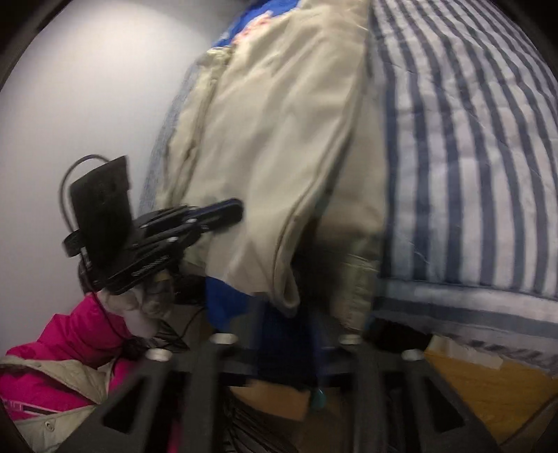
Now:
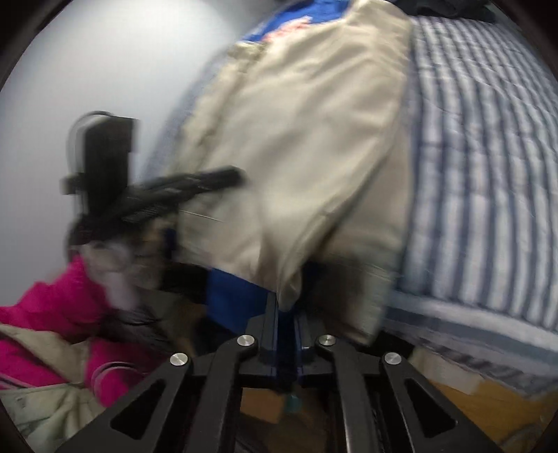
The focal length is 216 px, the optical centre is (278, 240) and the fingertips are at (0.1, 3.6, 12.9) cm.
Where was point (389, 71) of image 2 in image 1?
[346, 45]
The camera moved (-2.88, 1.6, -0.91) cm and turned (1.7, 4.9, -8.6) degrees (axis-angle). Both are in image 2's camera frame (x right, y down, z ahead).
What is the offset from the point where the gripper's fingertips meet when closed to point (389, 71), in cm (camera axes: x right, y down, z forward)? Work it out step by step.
Match in image 1: (346, 45)
Lens distortion: too large to triangulate
Depth ≈ 13.2 cm
Right of the camera ≈ 10.2 cm
Down from the camera ≈ -15.6 cm
From the fingertips = (right, down, depth) - fingertips = (10.2, -15.6, 13.2) - (0.1, 3.6, 12.9) = (10.1, -19.2, 0.3) cm
Would closing now pinch that exact spot? no
